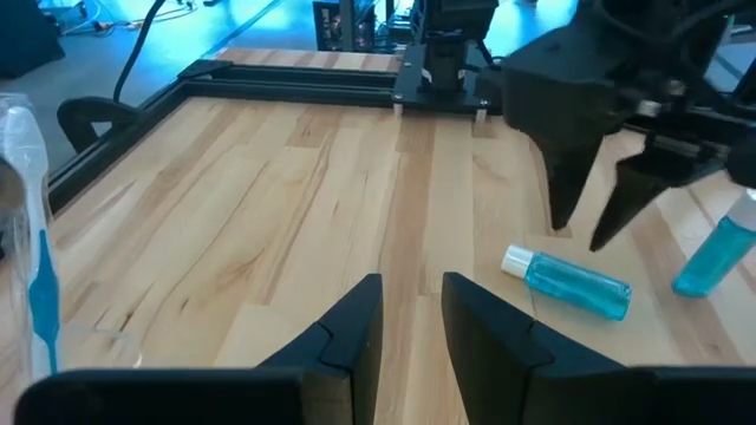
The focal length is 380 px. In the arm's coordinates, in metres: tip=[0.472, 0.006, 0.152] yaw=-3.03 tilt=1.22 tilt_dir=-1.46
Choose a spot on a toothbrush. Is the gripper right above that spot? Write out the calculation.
Toothbrush: at (25, 149)
Going straight down, the gripper lands: below the picture
Gap right in the picture ≈ -0.152 m
Gap up in the picture ≈ 0.062 m
Picture right, in the arm's axes = (cos(yaw), sin(yaw)) = (cos(-3.03), sin(-3.03)) = (-0.994, -0.111)
Picture up, in the arm's axes = (-sin(yaw), cos(yaw)) = (0.111, -0.994)
Move = gap right × picture right + gap up × picture up = -0.152 × (-0.994, -0.111) + 0.062 × (0.111, -0.994) = (0.158, -0.045) m
New position = tip + move = (0.472, 0.006) + (0.158, -0.045) = (0.630, -0.039) m
Distance to move = √(0.158² + (-0.045)²) = 0.164 m
Lined up (within 0.02 m)? 0.164 ≥ 0.02, so no
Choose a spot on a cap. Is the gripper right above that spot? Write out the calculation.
Cap: at (515, 263)
Going straight down, the gripper lands: below the picture
Gap right in the picture ≈ 0.095 m
Gap up in the picture ≈ 0.134 m
Picture right, in the arm's axes = (cos(yaw), sin(yaw)) = (cos(-3.03), sin(-3.03)) = (-0.994, -0.111)
Picture up, in the arm's axes = (-sin(yaw), cos(yaw)) = (0.111, -0.994)
Move = gap right × picture right + gap up × picture up = 0.095 × (-0.994, -0.111) + 0.134 × (0.111, -0.994) = (-0.080, -0.144) m
New position = tip + move = (0.472, 0.006) + (-0.080, -0.144) = (0.392, -0.138) m
Distance to move = √((-0.080)² + (-0.144)²) = 0.165 m
Lined up (within 0.02 m)? 0.165 ≥ 0.02, so no
